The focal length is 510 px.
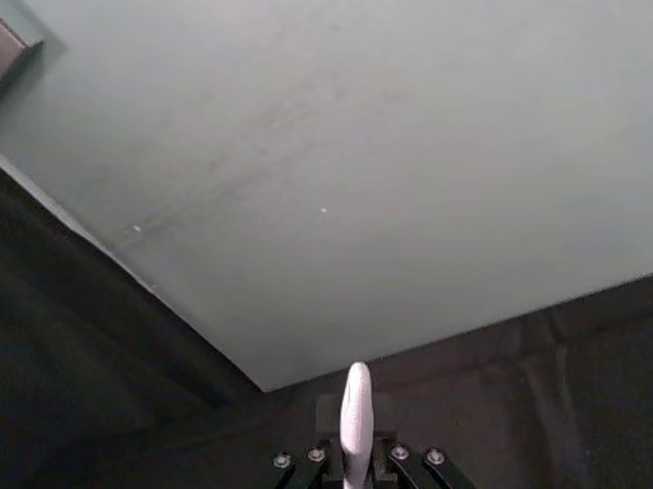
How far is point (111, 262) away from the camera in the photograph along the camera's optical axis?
0.928 m

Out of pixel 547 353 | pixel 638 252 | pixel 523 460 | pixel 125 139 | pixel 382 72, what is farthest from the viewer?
pixel 125 139

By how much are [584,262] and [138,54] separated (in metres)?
0.713

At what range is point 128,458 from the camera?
688 millimetres

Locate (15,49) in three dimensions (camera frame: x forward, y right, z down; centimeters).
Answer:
(66.6, -42.5, -26.8)

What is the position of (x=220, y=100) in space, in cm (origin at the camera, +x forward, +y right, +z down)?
(70.2, -15.0, -20.5)

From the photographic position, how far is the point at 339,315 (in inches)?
36.65

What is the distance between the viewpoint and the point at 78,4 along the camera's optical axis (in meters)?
0.651

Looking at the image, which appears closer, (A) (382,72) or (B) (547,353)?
(B) (547,353)

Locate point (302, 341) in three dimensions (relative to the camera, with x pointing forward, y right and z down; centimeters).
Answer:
(99.8, -4.8, 19.0)

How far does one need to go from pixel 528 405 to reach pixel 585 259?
0.457 metres

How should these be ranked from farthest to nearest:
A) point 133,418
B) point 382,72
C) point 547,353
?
point 133,418 > point 382,72 > point 547,353

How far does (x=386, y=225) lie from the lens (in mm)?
781

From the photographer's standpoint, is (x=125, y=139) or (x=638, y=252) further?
(x=125, y=139)

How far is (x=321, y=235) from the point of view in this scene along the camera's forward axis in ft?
2.691

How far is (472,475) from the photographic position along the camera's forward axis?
36.6cm

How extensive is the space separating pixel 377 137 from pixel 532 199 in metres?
0.234

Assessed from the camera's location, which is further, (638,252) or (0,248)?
(0,248)

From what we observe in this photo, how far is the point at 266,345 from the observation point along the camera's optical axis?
1.030m

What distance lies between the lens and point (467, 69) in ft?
2.000

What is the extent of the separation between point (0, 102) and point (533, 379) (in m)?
0.845

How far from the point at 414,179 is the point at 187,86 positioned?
0.349 metres

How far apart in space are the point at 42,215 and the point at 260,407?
0.566 metres
